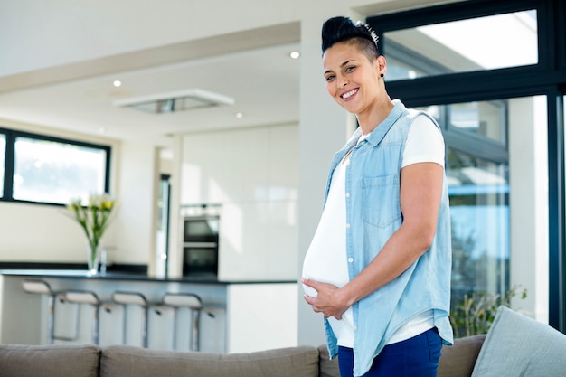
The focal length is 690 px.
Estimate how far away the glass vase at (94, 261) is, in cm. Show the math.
Edge pixels: (89, 245), (89, 275)
Physical size ~ 31.5 cm
Size in pixels = 275 - 245 = 30 px
Depth = focal length * physical size / size in pixels = 690 * 31.5 / 30 = 724.5 cm
